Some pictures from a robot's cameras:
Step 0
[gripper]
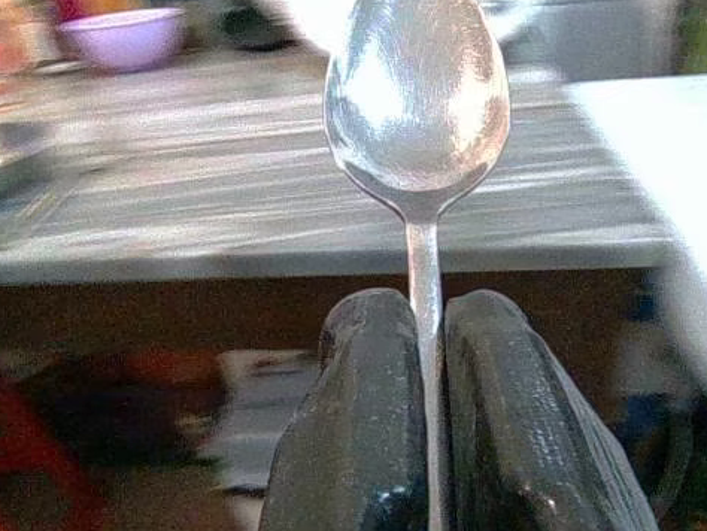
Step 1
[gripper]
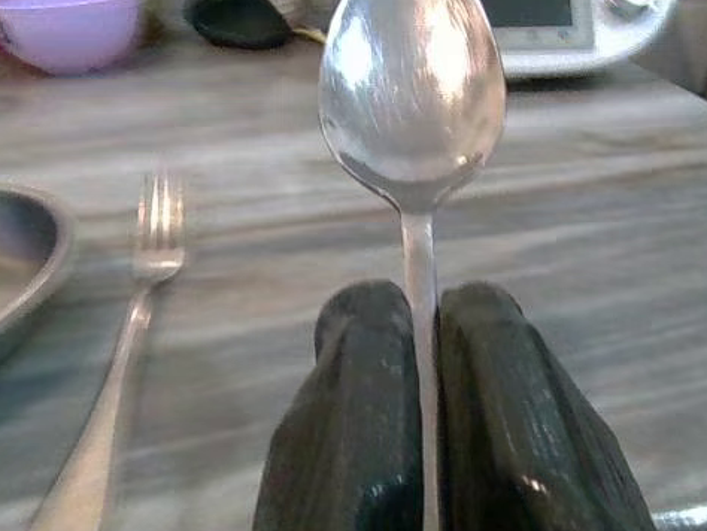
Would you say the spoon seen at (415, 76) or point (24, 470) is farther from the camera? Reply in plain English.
That's point (24, 470).

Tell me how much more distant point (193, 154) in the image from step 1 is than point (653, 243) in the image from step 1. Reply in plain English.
About 0.124 metres further away.

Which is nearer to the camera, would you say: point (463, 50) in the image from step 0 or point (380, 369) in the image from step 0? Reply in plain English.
Looks like point (380, 369) in the image from step 0.

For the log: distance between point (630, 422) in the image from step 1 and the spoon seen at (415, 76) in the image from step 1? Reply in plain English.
Just about 0.134 metres.

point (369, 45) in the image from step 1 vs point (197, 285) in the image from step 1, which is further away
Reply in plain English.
The more distant is point (197, 285) in the image from step 1.

